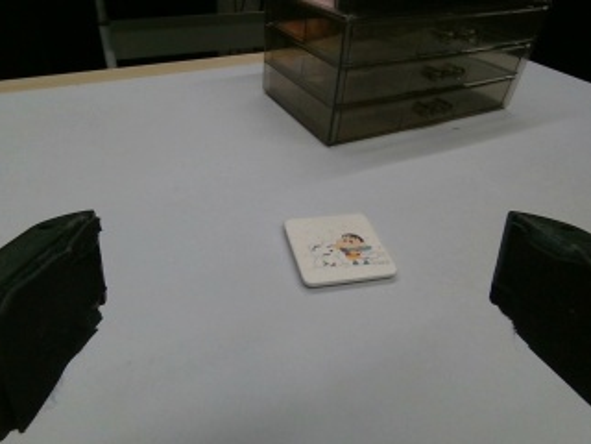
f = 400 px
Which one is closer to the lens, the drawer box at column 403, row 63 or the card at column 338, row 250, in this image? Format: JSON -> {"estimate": "card"}
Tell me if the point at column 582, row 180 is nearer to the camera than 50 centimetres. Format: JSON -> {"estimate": true}
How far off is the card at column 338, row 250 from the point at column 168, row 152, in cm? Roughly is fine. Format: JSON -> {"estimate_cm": 17}
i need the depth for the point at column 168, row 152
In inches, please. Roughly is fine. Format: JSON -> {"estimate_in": 13}
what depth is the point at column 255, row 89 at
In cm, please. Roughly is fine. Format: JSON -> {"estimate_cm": 44}
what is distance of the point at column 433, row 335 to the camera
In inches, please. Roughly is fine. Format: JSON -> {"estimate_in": 8}
